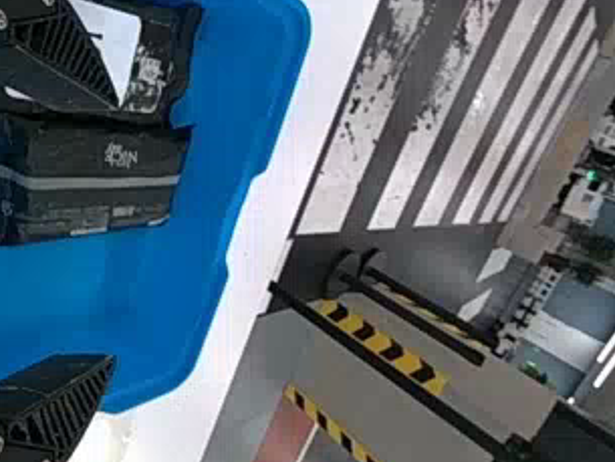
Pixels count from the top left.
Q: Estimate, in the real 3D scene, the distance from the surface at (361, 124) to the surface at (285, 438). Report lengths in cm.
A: Roughly 242.5 centimetres.
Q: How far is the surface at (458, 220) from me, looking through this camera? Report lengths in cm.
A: Somewhere near 415.0 centimetres.
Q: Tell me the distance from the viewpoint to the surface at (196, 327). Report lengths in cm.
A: 36.1 centimetres.
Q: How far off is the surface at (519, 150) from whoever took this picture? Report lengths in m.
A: Maybe 4.643 metres.
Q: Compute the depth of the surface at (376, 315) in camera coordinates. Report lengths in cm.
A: I'd estimate 264.4 centimetres.
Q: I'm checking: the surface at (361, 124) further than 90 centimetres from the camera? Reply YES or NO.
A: YES
